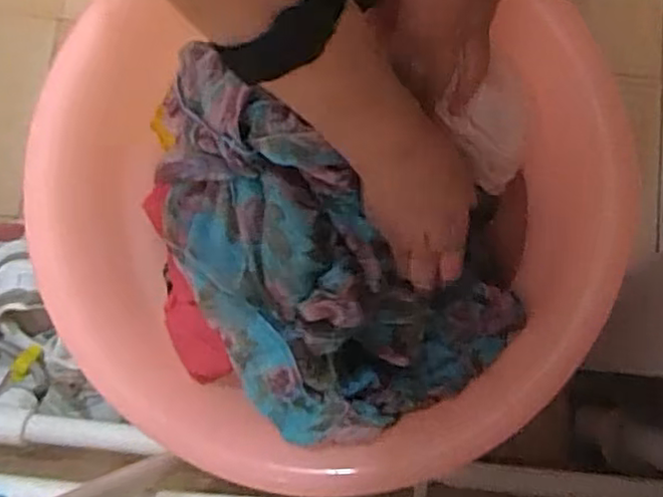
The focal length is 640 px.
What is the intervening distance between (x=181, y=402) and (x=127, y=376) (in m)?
0.039

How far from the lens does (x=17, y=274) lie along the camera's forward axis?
0.780 metres

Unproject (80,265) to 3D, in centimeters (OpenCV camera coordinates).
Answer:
(-16.3, 1.0, 46.0)

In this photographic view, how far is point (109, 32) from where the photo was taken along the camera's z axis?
1.514 ft

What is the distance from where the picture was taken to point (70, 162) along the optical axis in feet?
1.510

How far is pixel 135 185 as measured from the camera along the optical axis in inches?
20.65

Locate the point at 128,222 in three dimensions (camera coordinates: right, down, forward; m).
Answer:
(-0.148, -0.020, 0.509)

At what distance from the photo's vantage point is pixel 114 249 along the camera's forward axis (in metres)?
0.486

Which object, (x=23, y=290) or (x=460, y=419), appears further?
(x=23, y=290)

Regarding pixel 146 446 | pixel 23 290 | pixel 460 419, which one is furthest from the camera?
pixel 23 290

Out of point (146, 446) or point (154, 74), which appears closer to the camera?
point (154, 74)

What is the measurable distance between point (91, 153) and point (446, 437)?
31.3 cm

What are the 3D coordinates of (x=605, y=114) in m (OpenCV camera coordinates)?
(0.192, -0.094, 0.426)

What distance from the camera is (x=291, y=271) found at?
41.7 cm

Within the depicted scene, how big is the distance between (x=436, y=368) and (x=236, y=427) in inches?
5.71

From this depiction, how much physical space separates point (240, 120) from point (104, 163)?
0.129 metres

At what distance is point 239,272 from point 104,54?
0.586 ft

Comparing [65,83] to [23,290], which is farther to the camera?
[23,290]

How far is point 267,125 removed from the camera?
400mm

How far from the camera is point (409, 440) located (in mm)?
456

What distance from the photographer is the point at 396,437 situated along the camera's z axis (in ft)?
1.508

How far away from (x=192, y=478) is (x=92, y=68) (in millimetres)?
298

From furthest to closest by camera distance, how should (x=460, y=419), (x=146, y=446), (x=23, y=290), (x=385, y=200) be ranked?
(x=23, y=290) > (x=146, y=446) > (x=460, y=419) > (x=385, y=200)
